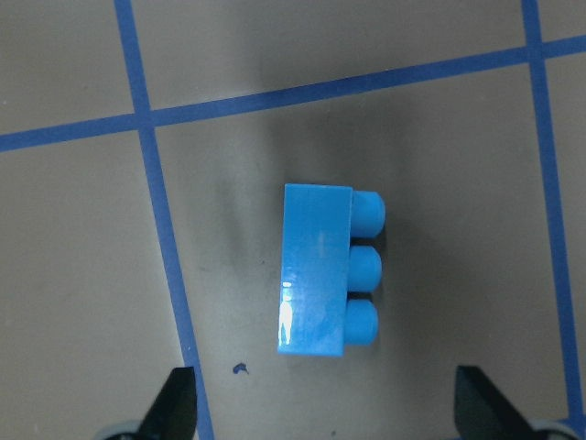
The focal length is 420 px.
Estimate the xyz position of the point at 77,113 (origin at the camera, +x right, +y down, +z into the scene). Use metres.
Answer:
(-0.127, -0.063, 0.247)

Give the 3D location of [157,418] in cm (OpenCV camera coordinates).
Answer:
(-3.7, 5.2, 11.3)

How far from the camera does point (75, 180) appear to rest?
251mm

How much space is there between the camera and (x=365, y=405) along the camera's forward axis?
0.267m

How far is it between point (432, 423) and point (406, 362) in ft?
0.146

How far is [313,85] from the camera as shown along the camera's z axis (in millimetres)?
247

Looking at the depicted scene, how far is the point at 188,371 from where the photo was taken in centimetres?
14.0

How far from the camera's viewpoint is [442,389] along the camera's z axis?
267 millimetres

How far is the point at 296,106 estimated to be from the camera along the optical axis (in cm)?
24.9

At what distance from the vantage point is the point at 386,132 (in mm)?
251

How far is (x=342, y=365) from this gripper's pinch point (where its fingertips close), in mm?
110

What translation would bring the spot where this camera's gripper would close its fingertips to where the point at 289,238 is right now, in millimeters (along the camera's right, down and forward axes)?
(-15, -48, 65)

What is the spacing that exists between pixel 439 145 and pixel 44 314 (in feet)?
0.851

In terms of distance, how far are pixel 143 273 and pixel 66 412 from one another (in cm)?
10.2

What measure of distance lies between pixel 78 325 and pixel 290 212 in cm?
15.1

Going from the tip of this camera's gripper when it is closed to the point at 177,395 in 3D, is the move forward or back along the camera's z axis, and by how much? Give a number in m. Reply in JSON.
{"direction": "back", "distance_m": 0.035}

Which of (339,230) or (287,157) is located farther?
(287,157)

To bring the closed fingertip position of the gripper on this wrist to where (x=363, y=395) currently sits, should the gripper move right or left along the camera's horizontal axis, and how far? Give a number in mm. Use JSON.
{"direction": "right", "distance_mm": 31}

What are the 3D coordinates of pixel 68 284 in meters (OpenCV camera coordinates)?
(-0.137, 0.038, 0.256)

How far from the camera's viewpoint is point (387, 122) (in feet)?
0.820

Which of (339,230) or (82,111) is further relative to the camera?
(82,111)

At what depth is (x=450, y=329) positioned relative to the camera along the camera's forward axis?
26.3 centimetres

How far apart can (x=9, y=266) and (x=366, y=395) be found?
232 mm

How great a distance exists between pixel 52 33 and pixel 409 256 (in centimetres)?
24.6

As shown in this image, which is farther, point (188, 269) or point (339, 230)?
point (188, 269)
